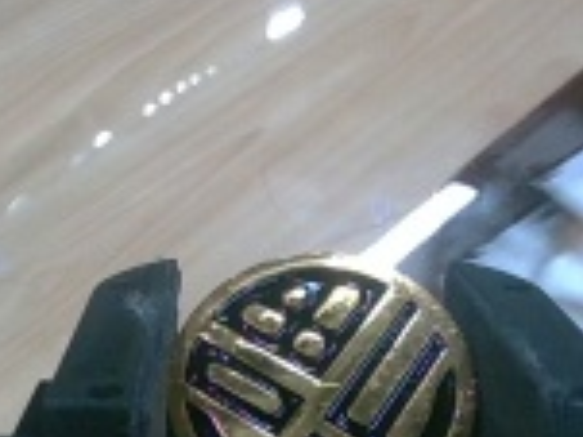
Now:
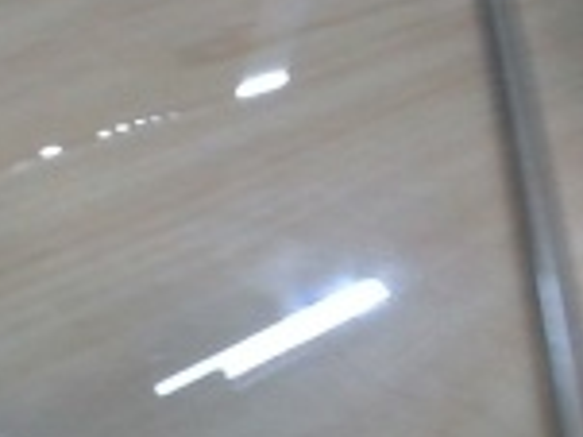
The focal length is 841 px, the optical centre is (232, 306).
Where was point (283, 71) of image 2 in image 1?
out of view
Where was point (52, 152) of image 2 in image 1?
out of view
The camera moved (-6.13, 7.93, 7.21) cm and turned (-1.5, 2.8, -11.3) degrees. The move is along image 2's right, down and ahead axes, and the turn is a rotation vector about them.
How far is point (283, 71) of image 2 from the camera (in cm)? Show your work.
Same point in image 1: out of view, so can't triangulate
Depth by eye: about 17.4 cm
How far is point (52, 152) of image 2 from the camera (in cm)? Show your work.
Same point in image 1: out of view, so can't triangulate
Depth by eye: about 15.5 cm
